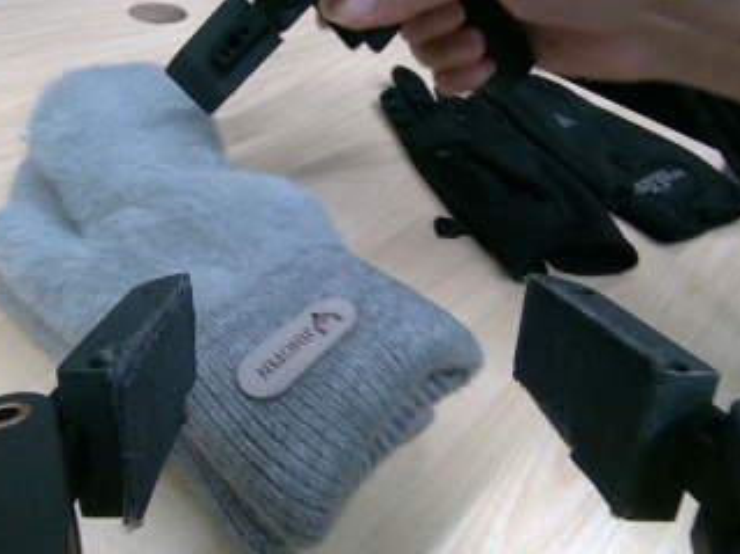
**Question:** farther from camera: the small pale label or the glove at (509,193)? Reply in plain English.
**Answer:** It would be the glove.

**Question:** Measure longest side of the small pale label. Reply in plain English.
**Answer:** About 36 mm, I think.

